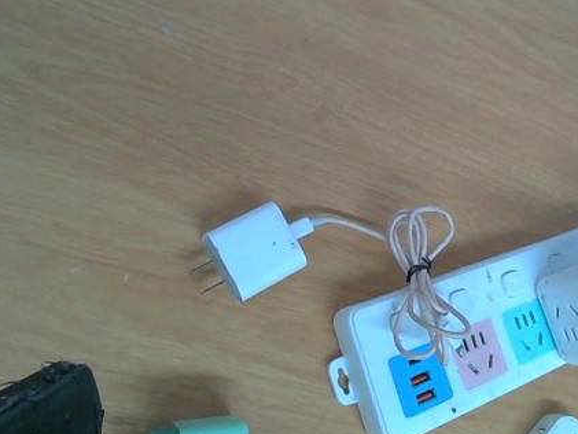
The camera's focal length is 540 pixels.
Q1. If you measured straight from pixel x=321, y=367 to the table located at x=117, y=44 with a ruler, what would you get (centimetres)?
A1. 22.6 centimetres

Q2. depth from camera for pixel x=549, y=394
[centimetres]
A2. 35.2 centimetres

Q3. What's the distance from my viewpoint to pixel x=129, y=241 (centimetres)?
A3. 30.4 centimetres

